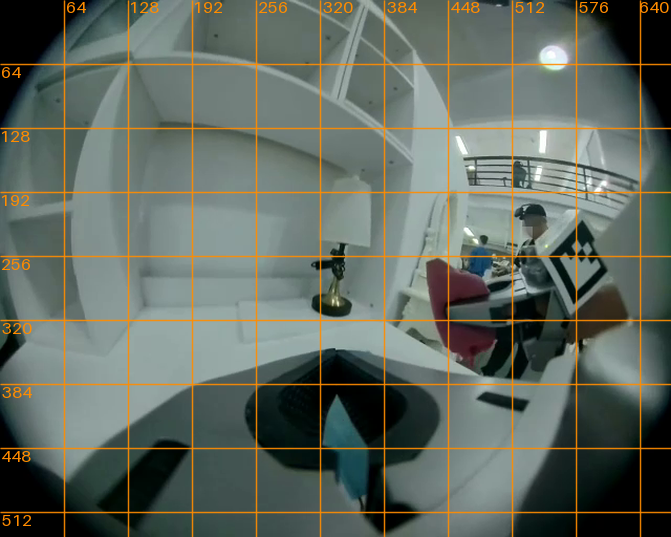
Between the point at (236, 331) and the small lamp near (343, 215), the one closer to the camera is the point at (236, 331).
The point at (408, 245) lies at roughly 86.0 cm from the camera.
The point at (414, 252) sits 92.1 cm from the camera.
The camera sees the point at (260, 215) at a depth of 45.2 cm.
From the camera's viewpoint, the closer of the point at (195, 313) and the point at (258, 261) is the point at (195, 313).
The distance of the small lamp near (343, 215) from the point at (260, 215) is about 26.1 cm.
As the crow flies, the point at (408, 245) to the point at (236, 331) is 90.0 cm.
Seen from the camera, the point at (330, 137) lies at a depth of 35.4 cm.
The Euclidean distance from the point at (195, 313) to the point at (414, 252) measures 107.9 cm.
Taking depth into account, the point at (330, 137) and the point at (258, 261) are 42.8 cm apart.
